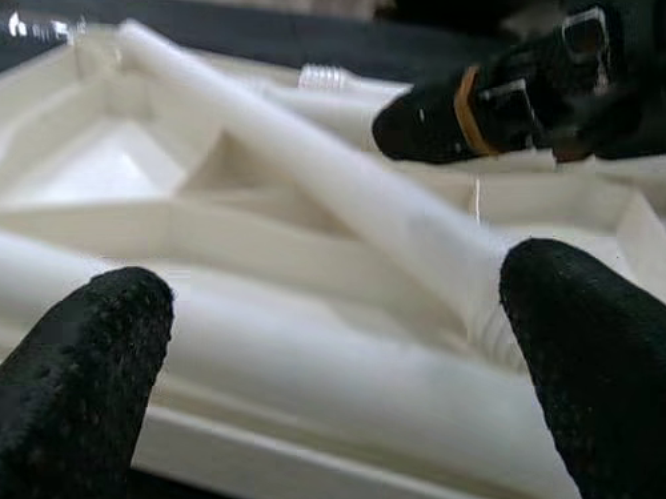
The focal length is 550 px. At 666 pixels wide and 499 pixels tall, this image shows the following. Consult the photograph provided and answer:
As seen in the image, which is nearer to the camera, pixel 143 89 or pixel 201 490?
pixel 201 490

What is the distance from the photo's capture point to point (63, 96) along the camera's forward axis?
0.34 meters

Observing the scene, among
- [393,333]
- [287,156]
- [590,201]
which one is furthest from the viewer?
[590,201]

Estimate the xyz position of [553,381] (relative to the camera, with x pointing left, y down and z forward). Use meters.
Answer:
(-0.033, 0.020, 0.083)

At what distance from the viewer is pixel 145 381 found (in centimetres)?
8.7

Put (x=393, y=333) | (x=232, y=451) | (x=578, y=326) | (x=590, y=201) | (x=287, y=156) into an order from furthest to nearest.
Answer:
(x=590, y=201) > (x=287, y=156) > (x=393, y=333) > (x=232, y=451) > (x=578, y=326)

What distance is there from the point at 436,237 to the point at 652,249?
16.6 cm

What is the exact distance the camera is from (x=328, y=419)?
15.5cm

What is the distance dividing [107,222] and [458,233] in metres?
0.15

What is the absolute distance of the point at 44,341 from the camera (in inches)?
2.73

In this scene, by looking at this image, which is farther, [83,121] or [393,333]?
[83,121]

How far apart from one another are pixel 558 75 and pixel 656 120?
0.080 ft

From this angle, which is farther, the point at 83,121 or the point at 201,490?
the point at 83,121

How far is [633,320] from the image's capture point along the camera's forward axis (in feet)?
0.23

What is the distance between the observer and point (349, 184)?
0.830 feet

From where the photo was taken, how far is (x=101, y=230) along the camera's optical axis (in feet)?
0.78

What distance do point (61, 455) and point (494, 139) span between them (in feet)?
0.45

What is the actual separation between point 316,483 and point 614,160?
0.385ft

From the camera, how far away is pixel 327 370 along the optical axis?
0.16 meters

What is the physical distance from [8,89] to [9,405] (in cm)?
33.4

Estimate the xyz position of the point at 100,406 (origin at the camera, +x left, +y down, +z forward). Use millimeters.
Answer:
(31, 21, 70)

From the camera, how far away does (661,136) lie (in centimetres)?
13.2

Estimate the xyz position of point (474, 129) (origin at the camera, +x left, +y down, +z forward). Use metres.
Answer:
(-0.042, -0.035, 0.162)
